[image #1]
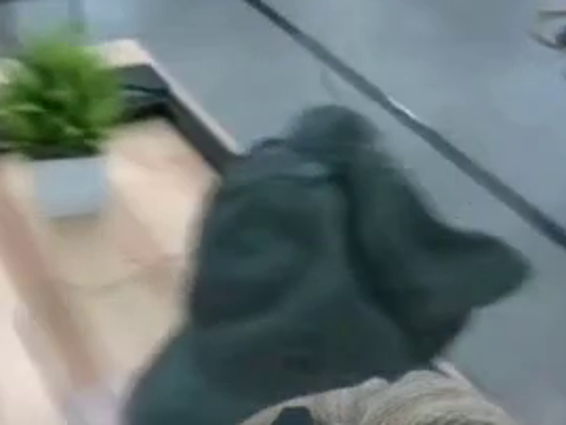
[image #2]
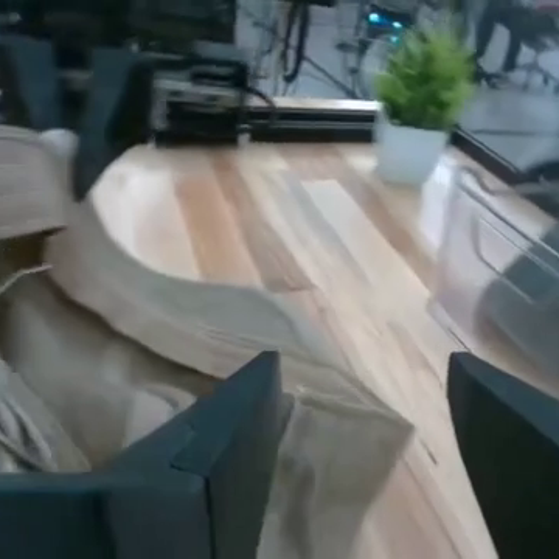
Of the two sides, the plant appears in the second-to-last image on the left.
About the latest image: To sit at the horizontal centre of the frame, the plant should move left.
